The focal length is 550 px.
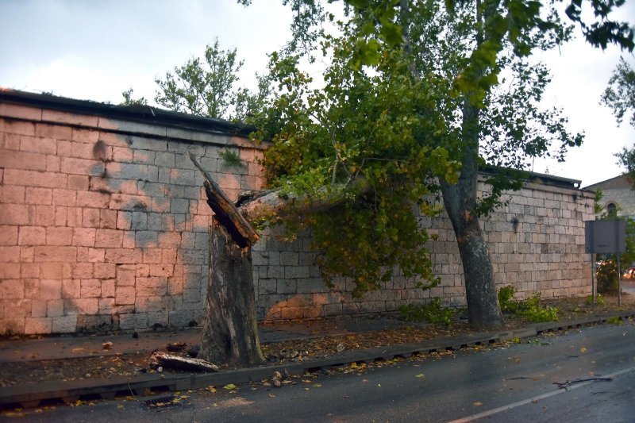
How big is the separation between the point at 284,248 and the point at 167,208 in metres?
2.90

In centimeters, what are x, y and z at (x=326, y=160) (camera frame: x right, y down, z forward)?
(17, -95, 1033)

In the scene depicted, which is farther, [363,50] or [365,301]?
[365,301]

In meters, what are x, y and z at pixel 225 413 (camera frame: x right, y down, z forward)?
(-1.03, 2.26, 6.20)

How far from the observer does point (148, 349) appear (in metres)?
8.95

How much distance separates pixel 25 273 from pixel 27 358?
2.06 meters

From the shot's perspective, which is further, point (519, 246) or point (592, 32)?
point (519, 246)

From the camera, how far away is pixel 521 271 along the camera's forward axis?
1842 centimetres

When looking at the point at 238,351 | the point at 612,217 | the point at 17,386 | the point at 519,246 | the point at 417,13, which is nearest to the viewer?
the point at 17,386

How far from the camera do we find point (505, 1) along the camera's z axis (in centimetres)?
547

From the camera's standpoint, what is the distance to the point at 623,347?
10547 mm

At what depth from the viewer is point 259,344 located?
29.7 ft

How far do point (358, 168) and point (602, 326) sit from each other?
8.37m

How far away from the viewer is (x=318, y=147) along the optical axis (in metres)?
11.2

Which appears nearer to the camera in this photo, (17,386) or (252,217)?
(17,386)

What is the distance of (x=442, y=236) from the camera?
634 inches

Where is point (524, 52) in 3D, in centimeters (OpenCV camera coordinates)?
(211, -162, 565)

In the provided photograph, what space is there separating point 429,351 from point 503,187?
14.8 ft

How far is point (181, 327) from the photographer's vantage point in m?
11.0

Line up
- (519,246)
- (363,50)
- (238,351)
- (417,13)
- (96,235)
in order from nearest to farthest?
(363,50) < (238,351) < (96,235) < (417,13) < (519,246)

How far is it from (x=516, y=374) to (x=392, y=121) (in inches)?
207

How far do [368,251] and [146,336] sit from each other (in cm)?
453

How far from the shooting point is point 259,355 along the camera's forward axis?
8492 millimetres
